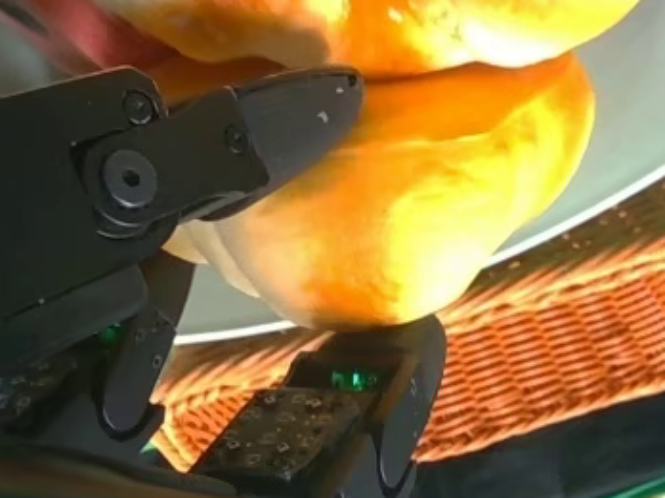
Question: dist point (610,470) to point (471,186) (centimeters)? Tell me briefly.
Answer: ~80.1 cm

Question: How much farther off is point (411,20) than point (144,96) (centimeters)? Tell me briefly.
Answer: It's 3.7 cm farther away.

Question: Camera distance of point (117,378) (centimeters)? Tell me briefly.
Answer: I'd say 11.4 cm.

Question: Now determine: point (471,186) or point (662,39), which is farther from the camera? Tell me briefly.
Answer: point (662,39)

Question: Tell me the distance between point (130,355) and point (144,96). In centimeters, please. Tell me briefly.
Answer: They're about 4.9 cm apart.

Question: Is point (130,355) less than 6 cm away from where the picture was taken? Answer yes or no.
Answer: No

